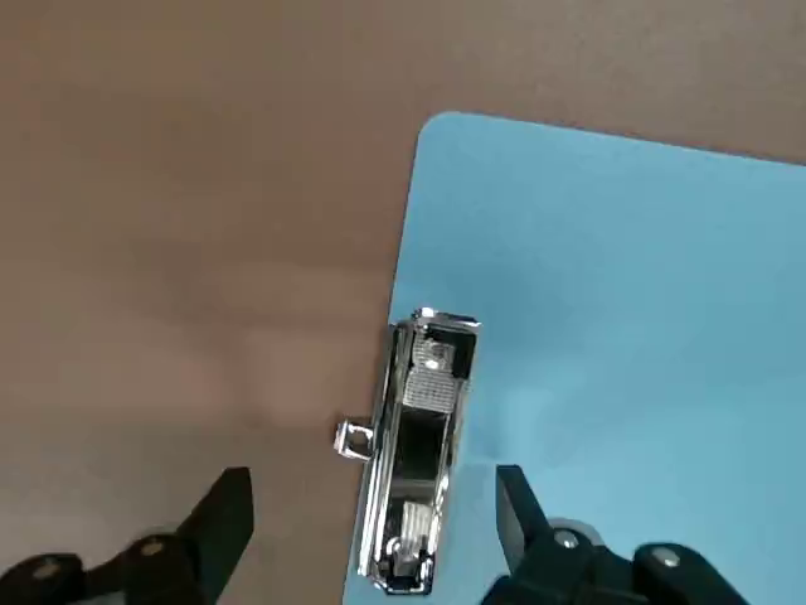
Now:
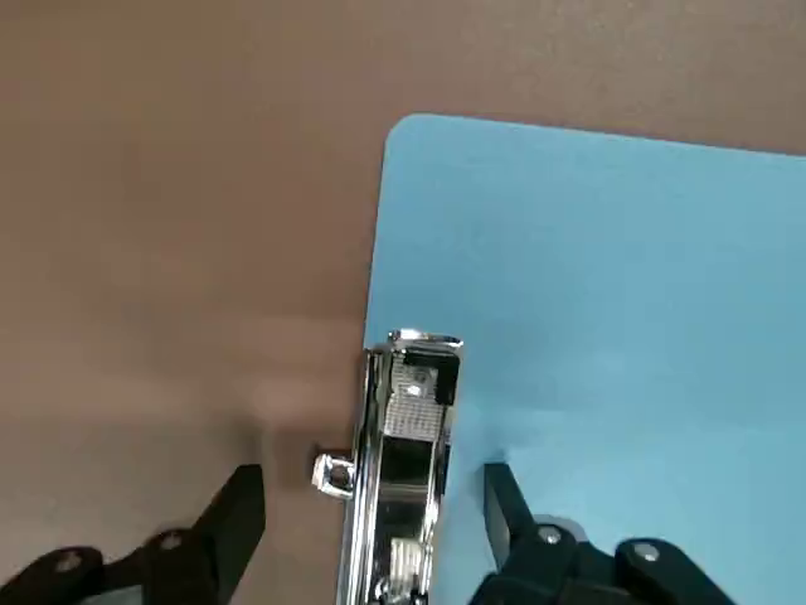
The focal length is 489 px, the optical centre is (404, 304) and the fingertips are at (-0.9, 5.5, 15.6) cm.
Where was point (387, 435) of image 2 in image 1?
[405, 405]
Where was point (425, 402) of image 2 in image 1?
[442, 376]
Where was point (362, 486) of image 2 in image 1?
[380, 451]
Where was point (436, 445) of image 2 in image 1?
[450, 416]
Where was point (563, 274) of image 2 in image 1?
[575, 263]
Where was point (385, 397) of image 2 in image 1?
[406, 370]
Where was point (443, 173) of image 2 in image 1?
[470, 167]
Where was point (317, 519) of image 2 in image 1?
[337, 480]
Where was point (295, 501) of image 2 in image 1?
[316, 463]
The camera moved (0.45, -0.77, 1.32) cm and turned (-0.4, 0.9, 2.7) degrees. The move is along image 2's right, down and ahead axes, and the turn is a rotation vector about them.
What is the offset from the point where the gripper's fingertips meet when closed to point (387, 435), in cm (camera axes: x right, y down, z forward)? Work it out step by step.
In image 1: (405, 405)
Lens distortion: small
Without the rotation = (405, 405) rotated by (0.4, -0.9, -2.7) degrees = (402, 401)
Parallax in y = 401 - 435 = -34 px
Pixels from centre = 401 - 304 = 97 px
Depth = (focal length * move down - pixels from centre * move ahead) / parallax = (489 * (-0.77) - 97 * 1.32) / (-34) = (-376.53 - 128.04) / (-34) = -504.57 / (-34) = 14.8 cm
Right of the camera = (x - centre x) * depth / focal length = (387 - 404) * 14.8 / 489 = -0.5 cm
Down from the camera = (y - centre y) * depth / focal length = (435 - 304) * 14.8 / 489 = 4.0 cm
From the fingertips = (right, down, depth) - fingertips = (-0.5, 4.0, 14.8) - (-0.9, 5.5, 15.6) = (0.4, -1.5, -0.8) cm
Between the fingers? maybe
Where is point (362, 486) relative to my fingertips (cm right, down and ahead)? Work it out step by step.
In image 1: (380, 451)
Lens distortion: small
Without the rotation = (380, 451) rotated by (0.4, -0.9, -2.7) degrees = (379, 449)
Parallax in y = 449 - 486 = -37 px
Pixels from centre = 449 - 304 = 145 px
Depth = (focal length * move down - pixels from centre * move ahead) / parallax = (489 * (-0.77) - 145 * 1.32) / (-37) = (-376.53 - 191.4) / (-37) = -567.93 / (-37) = 15.3 cm
Right of the camera = (x - centre x) * depth / focal length = (362 - 404) * 15.3 / 489 = -1.3 cm
Down from the camera = (y - centre y) * depth / focal length = (486 - 304) * 15.3 / 489 = 5.7 cm
From the fingertips = (right, down, depth) - fingertips = (-1.3, 5.7, 15.3) - (-0.9, 5.5, 15.6) = (-0.4, 0.2, -0.3) cm
Between the fingers? yes
